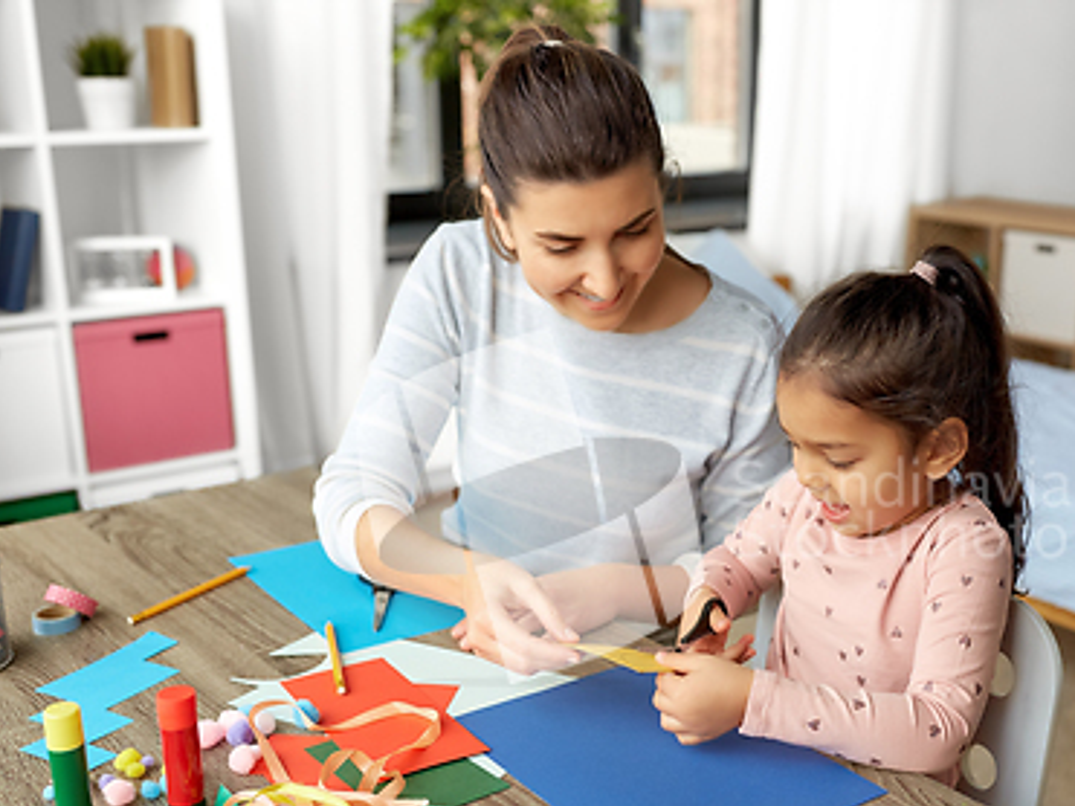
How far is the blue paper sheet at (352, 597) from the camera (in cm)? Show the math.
Edge pixels: (230, 560), (462, 616)
Actual size ~ 23.4 cm
Size in pixels = sqrt((462 - 230)**2 + (616 - 560)**2) = 239 px
Focal length ~ 1220 px
Depth = focal length * actual size / size in pixels = 1220 * 23.4 / 239 = 119.4 cm
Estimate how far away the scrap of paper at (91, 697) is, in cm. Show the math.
Edge pixels: (21, 750), (177, 671)
Actual size ~ 14.7 cm
Size in pixels = sqrt((177 - 21)**2 + (750 - 671)**2) = 175 px
Depth = focal length * actual size / size in pixels = 1220 * 14.7 / 175 = 102.5 cm
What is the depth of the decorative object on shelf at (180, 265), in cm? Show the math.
Edge pixels: (146, 267), (195, 267)
Actual size ~ 10.4 cm
Size in pixels = 195 - 146 = 49 px
Depth = focal length * actual size / size in pixels = 1220 * 10.4 / 49 = 258.9 cm
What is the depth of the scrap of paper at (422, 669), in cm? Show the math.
Edge pixels: (233, 678), (554, 686)
Actual size ~ 27.6 cm
Size in pixels = sqrt((554 - 233)**2 + (686 - 678)**2) = 321 px
Depth = focal length * actual size / size in pixels = 1220 * 27.6 / 321 = 104.9 cm
